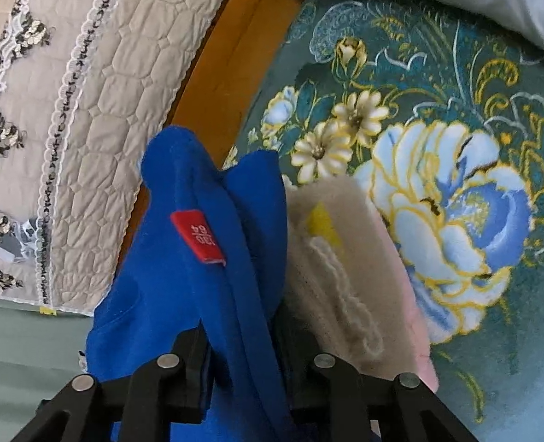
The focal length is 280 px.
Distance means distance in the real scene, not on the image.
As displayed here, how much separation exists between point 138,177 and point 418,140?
41.7cm

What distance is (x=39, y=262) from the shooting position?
394mm

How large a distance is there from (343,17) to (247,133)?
25.2 cm

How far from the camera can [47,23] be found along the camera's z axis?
0.224 meters

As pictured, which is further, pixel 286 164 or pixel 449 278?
pixel 286 164

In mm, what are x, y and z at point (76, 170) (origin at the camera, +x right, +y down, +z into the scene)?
(-301, -83, 360)

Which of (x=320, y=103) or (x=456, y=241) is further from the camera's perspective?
(x=320, y=103)

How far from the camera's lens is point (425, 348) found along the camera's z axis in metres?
0.196

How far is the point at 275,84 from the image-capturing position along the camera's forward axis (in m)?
0.422

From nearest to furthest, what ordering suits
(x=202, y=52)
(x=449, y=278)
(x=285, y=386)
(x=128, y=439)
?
(x=128, y=439), (x=285, y=386), (x=449, y=278), (x=202, y=52)

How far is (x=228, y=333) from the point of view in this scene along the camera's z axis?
0.266ft

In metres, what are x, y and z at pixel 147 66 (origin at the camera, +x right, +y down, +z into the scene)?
(-0.175, -0.229, 0.342)

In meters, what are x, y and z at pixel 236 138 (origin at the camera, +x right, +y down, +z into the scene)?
(-0.060, -0.147, 0.489)

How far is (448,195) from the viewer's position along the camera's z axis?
0.222 m

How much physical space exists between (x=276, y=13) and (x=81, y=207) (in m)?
0.469

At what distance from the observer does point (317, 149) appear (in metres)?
0.346

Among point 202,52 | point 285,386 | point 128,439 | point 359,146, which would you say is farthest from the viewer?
point 202,52

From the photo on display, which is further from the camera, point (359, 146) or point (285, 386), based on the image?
point (359, 146)

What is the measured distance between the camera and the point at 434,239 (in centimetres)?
22.9

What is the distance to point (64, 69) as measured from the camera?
27.5cm

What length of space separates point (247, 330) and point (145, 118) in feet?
1.337

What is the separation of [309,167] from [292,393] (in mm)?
309

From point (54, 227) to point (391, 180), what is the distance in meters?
0.505
